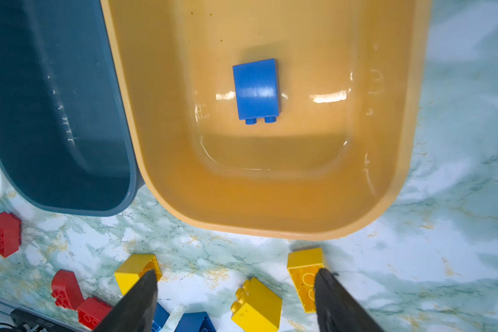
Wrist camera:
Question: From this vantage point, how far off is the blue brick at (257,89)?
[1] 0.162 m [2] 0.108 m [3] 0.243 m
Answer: [1] 0.162 m

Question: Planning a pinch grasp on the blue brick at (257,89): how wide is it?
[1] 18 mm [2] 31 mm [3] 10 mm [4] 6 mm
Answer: [2] 31 mm

